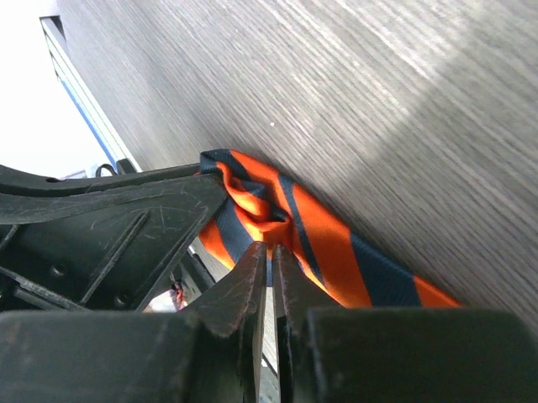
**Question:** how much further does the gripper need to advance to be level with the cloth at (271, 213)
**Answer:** 0.4 inches

